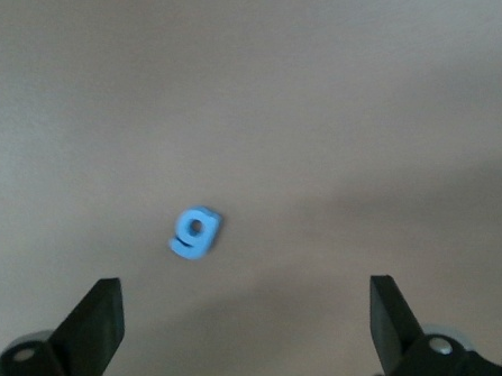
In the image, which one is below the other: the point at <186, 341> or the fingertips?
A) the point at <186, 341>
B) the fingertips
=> A
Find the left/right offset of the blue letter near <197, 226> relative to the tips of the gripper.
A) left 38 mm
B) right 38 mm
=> A
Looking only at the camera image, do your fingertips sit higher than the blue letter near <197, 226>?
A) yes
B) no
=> B
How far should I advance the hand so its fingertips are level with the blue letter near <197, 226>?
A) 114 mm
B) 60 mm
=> A
